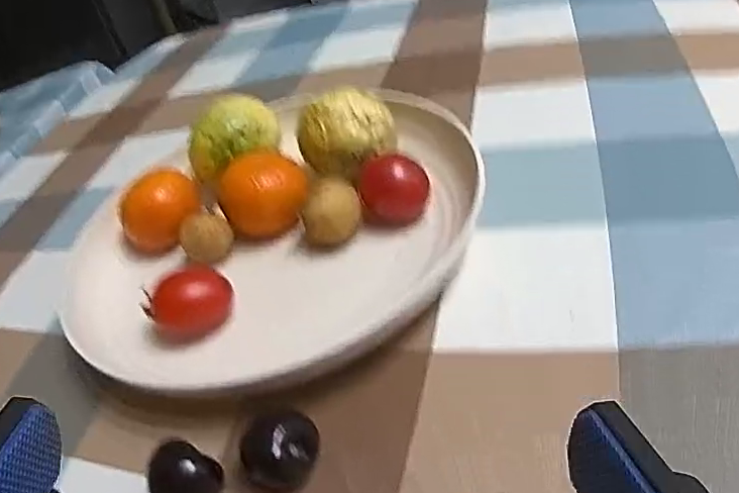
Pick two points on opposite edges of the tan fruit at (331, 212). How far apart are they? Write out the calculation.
Physical size ~ 3.0 cm
Endpoints: (331, 178), (331, 248)
Size in the image = 248 - 178 = 70 px
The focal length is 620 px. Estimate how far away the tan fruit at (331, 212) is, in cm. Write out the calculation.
Distance from the camera = focal length * physical size / size in the image = 620 * 3.0 / 70 = 26.6 cm
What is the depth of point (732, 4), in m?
0.364
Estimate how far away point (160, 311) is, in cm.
24.5
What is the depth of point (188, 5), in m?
2.687
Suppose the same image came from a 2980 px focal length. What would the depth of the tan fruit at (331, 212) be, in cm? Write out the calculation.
Distance from the camera = focal length * physical size / size in the image = 2980 * 3.0 / 70 = 127.7 cm
